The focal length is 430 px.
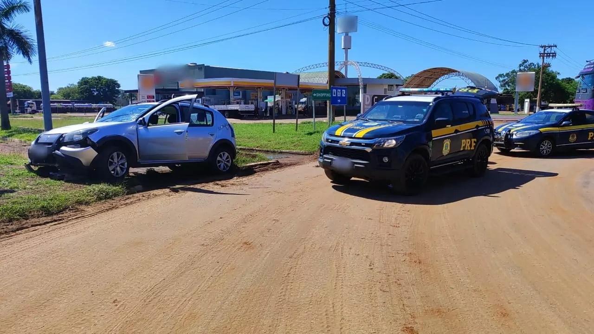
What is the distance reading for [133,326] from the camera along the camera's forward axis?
330 centimetres

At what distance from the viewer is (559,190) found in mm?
8680

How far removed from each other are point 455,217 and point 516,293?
262 cm

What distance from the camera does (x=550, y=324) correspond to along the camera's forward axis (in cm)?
346

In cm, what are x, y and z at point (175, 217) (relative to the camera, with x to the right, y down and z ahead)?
(-175, 73, 627)

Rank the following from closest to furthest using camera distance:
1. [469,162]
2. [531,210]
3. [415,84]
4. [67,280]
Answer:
1. [67,280]
2. [531,210]
3. [469,162]
4. [415,84]

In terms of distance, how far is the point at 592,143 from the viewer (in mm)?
14828

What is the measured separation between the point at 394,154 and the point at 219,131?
180 inches

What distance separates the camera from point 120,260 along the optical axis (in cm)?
458

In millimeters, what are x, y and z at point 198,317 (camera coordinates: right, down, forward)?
(-789, 1201, 3471)

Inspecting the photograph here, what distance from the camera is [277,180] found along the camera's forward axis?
9.47 metres

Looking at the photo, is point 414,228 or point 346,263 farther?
point 414,228

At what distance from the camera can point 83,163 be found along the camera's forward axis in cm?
810

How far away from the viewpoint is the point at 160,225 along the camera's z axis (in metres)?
5.86

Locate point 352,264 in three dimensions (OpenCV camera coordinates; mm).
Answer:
(593, 1032, 4605)

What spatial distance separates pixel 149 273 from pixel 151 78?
14.0m

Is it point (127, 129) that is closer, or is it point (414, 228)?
point (414, 228)

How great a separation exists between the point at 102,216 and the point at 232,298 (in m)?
3.43

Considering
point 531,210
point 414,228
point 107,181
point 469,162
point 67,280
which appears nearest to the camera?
point 67,280

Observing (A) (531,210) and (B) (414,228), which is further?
(A) (531,210)

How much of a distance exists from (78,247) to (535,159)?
1328 cm

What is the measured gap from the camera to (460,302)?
150 inches

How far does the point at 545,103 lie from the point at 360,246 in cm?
7333
